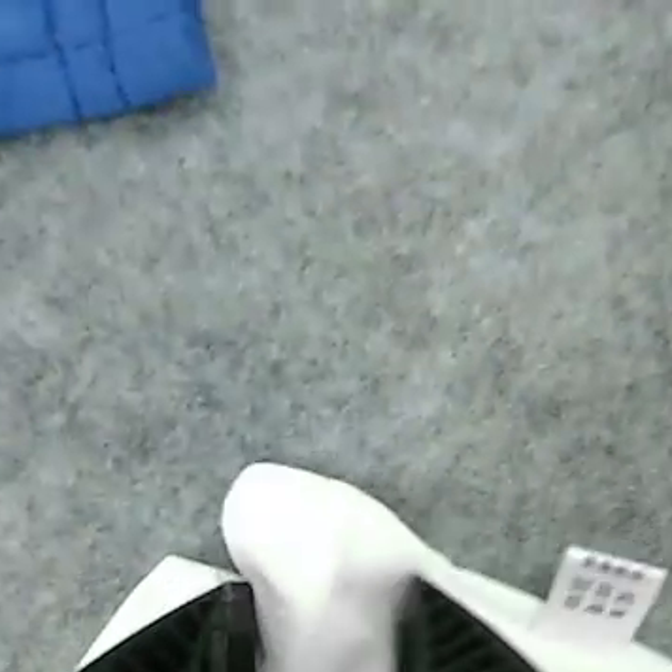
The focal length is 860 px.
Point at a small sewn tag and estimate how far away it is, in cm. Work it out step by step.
Pixel: (603, 589)
Edge pixels: (552, 588), (645, 613)
Span in pixels = √((645 − 552)² + (613 − 588)²) = 96 px
Real span ≈ 1.5 cm
Depth = focal length × real span / span in pixels = 860 × 1.5 / 96 = 13.4 cm
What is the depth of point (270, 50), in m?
0.115
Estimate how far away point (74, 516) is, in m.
0.127
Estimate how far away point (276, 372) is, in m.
0.125
